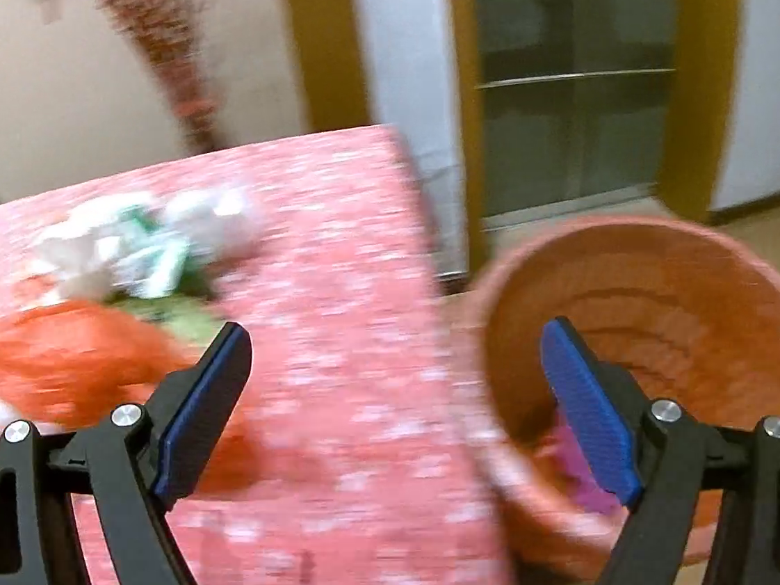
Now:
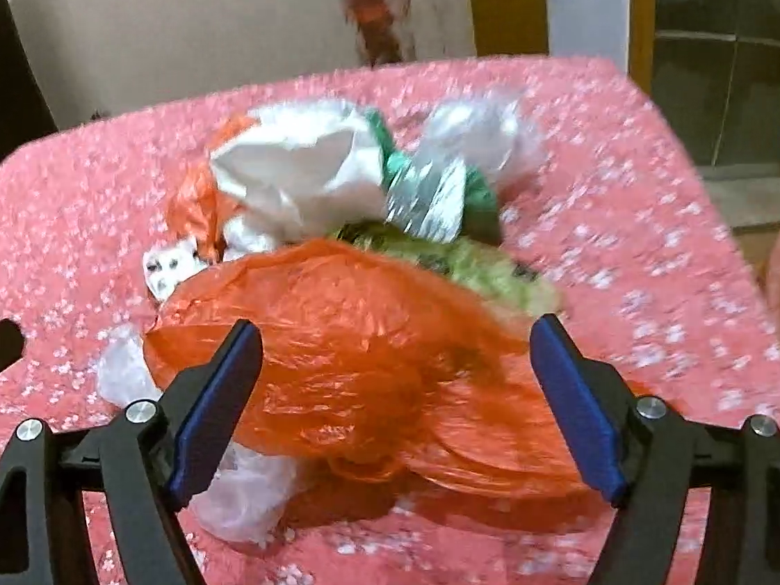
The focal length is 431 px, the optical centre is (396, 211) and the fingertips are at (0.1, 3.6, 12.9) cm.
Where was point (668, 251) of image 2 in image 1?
[353, 293]
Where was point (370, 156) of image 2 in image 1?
[110, 242]
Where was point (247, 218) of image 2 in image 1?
[59, 289]
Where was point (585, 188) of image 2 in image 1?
[303, 248]
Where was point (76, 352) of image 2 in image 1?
out of view
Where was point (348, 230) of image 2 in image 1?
[114, 294]
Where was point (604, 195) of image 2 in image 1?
[316, 252]
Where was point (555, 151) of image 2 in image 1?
[291, 219]
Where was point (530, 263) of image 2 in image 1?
[231, 311]
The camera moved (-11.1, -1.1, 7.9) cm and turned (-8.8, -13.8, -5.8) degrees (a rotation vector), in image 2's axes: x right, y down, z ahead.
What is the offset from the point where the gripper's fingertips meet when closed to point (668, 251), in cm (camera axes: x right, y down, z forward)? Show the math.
In image 1: (353, 293)
Lens distortion: too large to triangulate
Depth ≈ 19.7 cm
Right of the camera ≈ 14.6 cm
Down from the camera ≈ 2.1 cm
From the fingertips = (right, down, depth) - fingertips = (14.6, 2.1, 19.7) - (0.1, 3.6, 12.9) = (14.5, -1.5, 6.8) cm
Is that point where the fingertips would close? no
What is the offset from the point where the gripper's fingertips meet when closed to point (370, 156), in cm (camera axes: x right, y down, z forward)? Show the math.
In image 1: (110, 242)
Lens distortion: too large to triangulate
Depth ≈ 20.4 cm
Right of the camera = (x - centre x) * depth / focal length = (370 - 396) * 20.4 / 431 = -1.2 cm
Down from the camera = (y - centre y) * depth / focal length = (156 - 211) * 20.4 / 431 = -2.6 cm
From the fingertips = (right, down, depth) - fingertips = (-1.2, -2.6, 20.4) - (0.1, 3.6, 12.9) = (-1.3, -6.2, 7.5) cm
Is that point where the fingertips would close? no
